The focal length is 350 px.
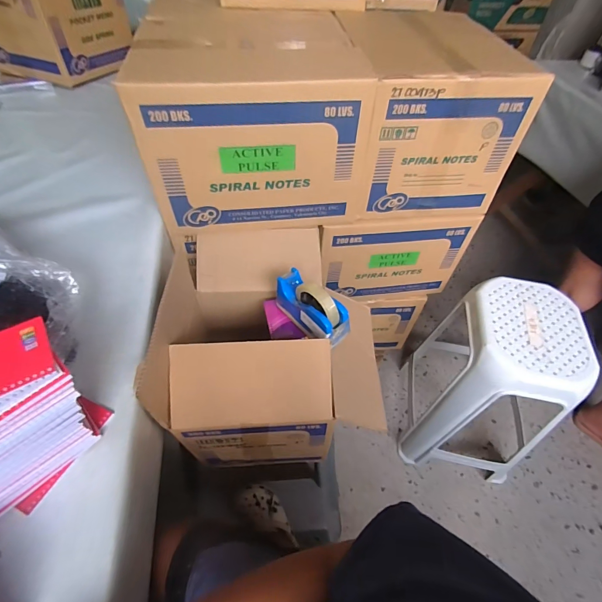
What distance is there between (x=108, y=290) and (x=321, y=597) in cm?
53.7

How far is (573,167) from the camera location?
1.34 meters

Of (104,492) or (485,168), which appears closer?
(104,492)

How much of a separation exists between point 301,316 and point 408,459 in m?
0.80

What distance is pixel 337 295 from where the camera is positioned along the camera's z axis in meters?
0.79

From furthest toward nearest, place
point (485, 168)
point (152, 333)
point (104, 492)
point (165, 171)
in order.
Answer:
point (485, 168)
point (165, 171)
point (152, 333)
point (104, 492)

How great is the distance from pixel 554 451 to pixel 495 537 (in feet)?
1.29

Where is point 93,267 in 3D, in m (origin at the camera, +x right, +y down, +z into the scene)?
(-0.359, -0.058, 0.620)

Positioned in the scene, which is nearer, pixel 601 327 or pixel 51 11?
pixel 51 11

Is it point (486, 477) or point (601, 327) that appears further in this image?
point (601, 327)

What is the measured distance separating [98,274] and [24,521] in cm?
36.8

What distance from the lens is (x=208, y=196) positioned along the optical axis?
0.70 meters

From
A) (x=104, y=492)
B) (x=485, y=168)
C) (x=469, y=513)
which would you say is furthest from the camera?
(x=469, y=513)

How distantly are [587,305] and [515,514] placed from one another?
0.69m

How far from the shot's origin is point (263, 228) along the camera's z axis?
0.79m

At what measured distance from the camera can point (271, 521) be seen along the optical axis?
2.831 ft

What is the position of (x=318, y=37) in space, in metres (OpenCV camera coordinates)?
(0.044, -0.629, 0.845)

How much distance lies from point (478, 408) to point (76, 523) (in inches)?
33.50

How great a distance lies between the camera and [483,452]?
1.21 meters

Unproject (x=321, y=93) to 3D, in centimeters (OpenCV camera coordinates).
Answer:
(3.4, -34.0, 57.9)

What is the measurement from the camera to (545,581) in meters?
0.96

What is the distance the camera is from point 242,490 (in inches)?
35.13

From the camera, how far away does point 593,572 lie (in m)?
0.98
